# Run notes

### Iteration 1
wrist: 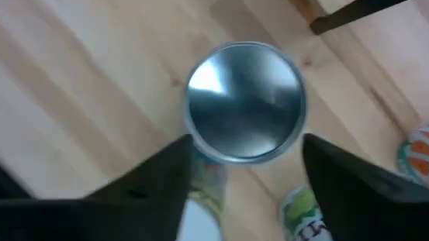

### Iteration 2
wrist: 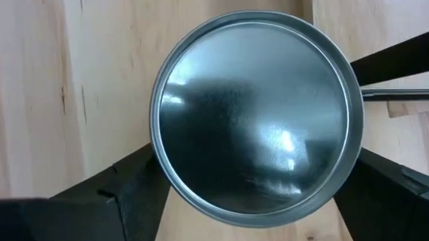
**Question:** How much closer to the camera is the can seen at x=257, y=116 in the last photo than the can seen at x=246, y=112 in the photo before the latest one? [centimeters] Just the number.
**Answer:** 6.1


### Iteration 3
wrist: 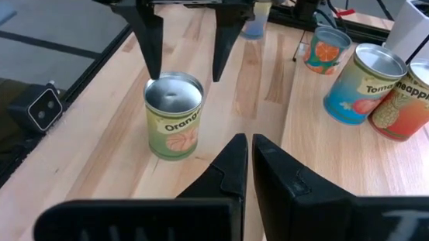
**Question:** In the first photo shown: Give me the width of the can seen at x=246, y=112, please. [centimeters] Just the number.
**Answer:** 7.1

